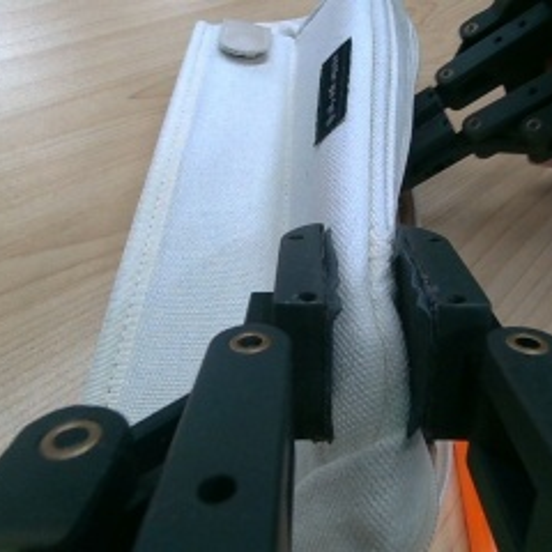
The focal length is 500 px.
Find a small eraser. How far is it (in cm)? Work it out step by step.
Position in the image: (244, 37)
Edges: (222, 36), (269, 44)
Apparent size = sqrt((269 - 222)^2 + (44 - 36)^2) = 48 px
Physical size ≈ 2.3 cm
Depth = focal length * physical size / apparent size = 500 * 2.3 / 48 = 24.0 cm
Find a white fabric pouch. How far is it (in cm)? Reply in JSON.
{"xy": [279, 157], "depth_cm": 21.1}
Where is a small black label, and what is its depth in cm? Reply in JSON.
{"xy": [334, 81], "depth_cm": 17.0}
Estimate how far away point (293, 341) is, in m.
0.084
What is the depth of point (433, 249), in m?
0.103
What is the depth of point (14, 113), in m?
0.212
